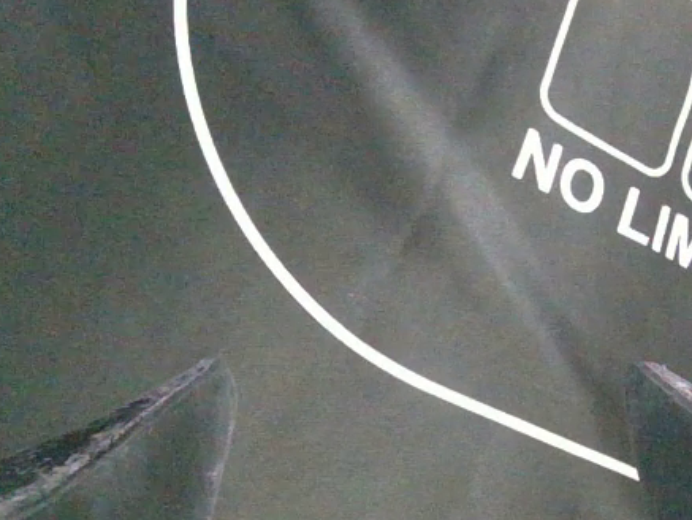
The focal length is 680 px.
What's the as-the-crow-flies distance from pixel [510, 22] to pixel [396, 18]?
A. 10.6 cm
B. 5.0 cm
B
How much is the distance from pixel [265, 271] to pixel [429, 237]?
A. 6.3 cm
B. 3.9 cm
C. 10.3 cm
A
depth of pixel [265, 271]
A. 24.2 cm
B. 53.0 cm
A
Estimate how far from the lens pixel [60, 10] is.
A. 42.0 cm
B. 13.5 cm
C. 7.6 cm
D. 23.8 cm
D
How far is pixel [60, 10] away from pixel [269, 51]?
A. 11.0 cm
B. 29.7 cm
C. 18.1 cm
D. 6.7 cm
D
